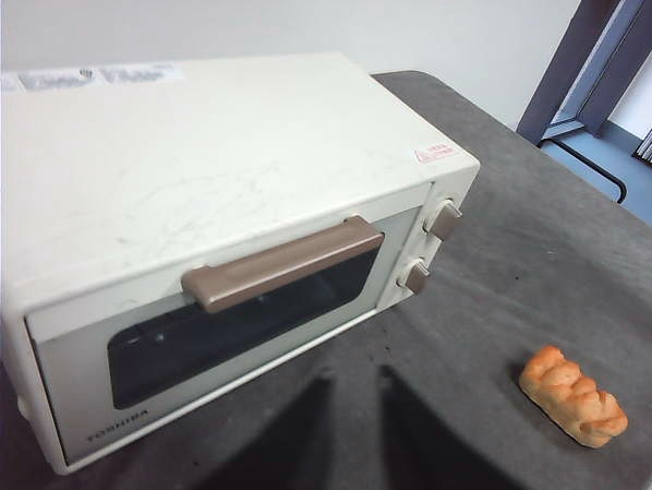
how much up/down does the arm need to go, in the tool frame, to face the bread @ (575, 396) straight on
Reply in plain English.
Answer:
I'd say 22 cm down.
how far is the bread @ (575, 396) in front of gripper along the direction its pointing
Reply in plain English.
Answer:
Around 31 cm forward.
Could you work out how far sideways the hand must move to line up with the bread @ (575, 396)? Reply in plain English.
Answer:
From here, 21 cm to the right.
